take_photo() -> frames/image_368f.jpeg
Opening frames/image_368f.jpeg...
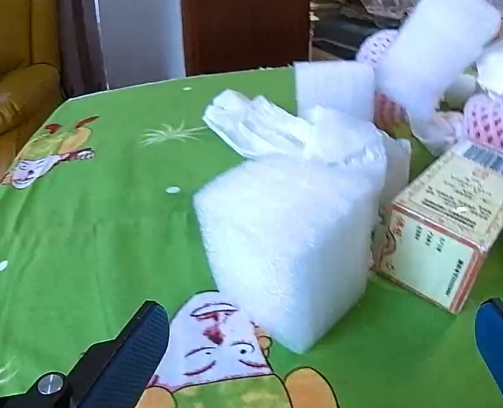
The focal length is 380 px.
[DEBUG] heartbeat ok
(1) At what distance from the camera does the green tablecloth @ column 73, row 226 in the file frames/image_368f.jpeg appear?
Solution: Maybe 259 millimetres.
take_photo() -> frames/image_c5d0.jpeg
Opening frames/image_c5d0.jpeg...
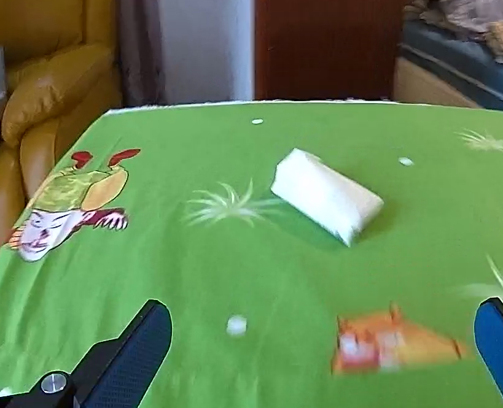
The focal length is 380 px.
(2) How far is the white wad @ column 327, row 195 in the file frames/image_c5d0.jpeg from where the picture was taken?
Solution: I'd estimate 240 millimetres.
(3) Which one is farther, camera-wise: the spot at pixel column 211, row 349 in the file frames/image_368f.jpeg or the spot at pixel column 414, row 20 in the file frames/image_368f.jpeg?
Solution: The more distant is the spot at pixel column 414, row 20 in the file frames/image_368f.jpeg.
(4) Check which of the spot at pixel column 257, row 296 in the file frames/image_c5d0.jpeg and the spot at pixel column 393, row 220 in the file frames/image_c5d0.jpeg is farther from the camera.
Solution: The spot at pixel column 393, row 220 in the file frames/image_c5d0.jpeg is deeper.
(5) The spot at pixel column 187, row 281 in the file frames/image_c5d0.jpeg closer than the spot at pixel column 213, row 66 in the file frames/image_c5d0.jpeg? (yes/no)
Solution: Yes
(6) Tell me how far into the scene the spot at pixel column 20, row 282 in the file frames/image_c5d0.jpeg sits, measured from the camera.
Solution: Maybe 227 millimetres.
